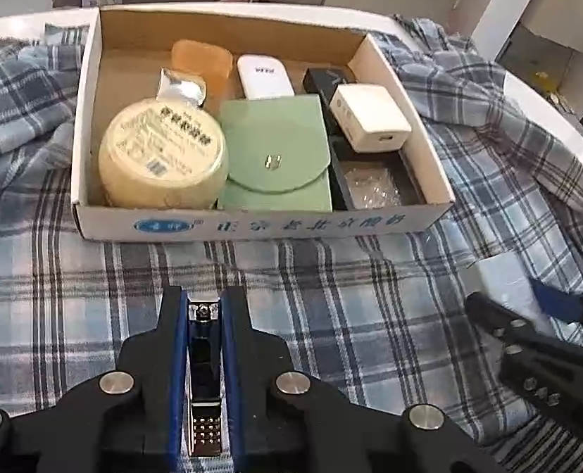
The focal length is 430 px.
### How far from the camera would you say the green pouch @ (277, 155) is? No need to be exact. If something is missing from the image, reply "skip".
approx. 0.27 meters

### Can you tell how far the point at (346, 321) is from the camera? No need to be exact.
approx. 0.26 meters

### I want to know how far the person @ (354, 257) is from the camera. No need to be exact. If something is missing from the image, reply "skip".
skip

